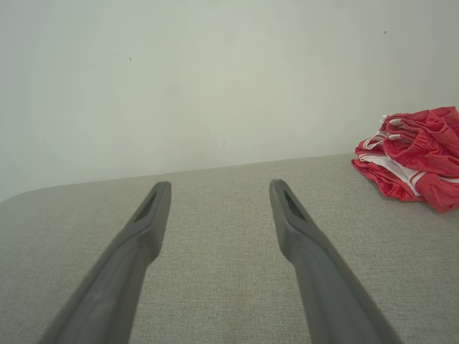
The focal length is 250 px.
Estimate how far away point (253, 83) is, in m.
0.573
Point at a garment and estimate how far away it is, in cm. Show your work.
Location: (446, 157)
Endpoints: (447, 107), (453, 208)
Span in the image = sqrt((453 - 447)^2 + (208 - 107)^2) = 101 px
Physical span: about 11.5 cm
Distance from the camera = focal length * physical span / span in the image = 250 * 11.5 / 101 = 28.5 cm
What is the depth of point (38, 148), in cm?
73.3
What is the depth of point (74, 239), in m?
0.352
